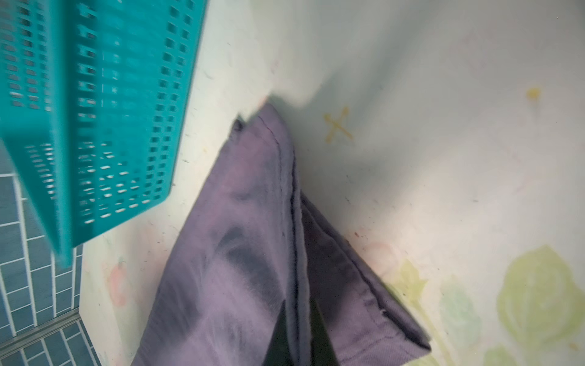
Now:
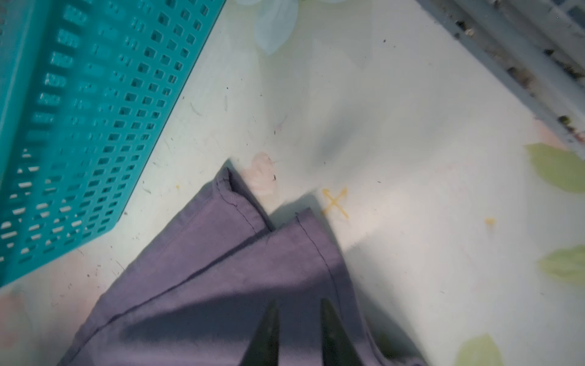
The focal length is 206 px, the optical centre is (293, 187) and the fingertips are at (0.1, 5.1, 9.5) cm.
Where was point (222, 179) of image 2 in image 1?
[234, 130]
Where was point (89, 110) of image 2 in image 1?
[118, 94]
